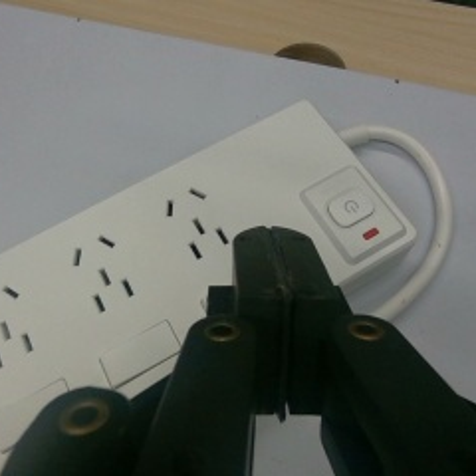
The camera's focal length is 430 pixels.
Question: What's the range from the camera to the power strip (cm)? Roughly is fine. Answer in JSON.
Answer: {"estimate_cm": 17}

Question: With the gripper opened to 3 centimeters, will the power button @ (354, 205) fit between the fingers? Answer in JSON.
Answer: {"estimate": true}

Question: What's the depth to the power button @ (354, 205) (cm)? Roughly is fine. Answer in JSON.
Answer: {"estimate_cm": 18}

